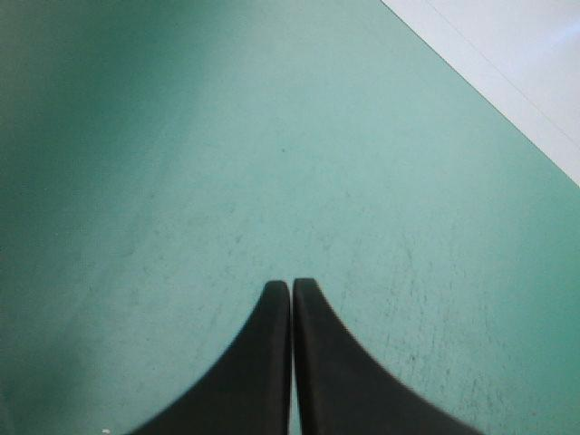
Q: I want to know how far point 367,278 is from the camera. [cm] A rough figure will do. Don't use digits.
A: Thirty-six centimetres
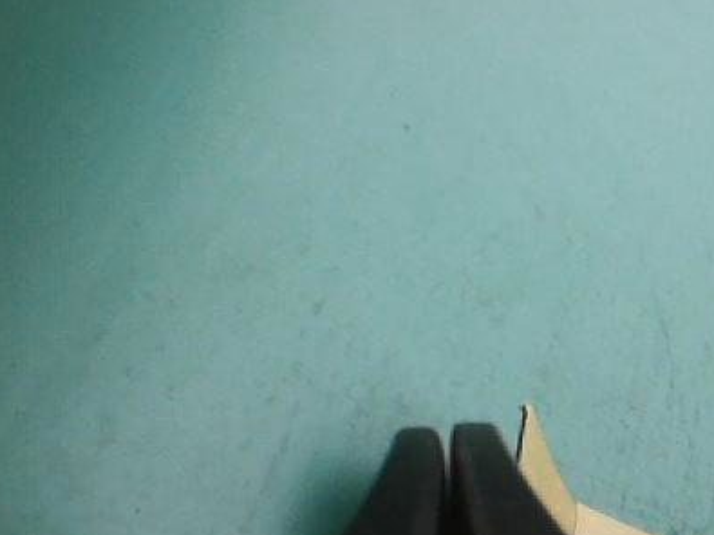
Q: I want to know how far point 91,393 is from the camera. [cm] A rough figure will do. Don't use digits.
A: Twenty-six centimetres
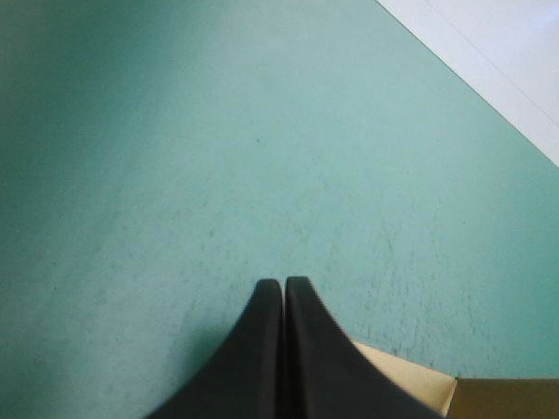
Q: I want to know how far point 339,37 is from the camera. [cm] A rough figure will do. Don't use digits.
A: Forty-six centimetres
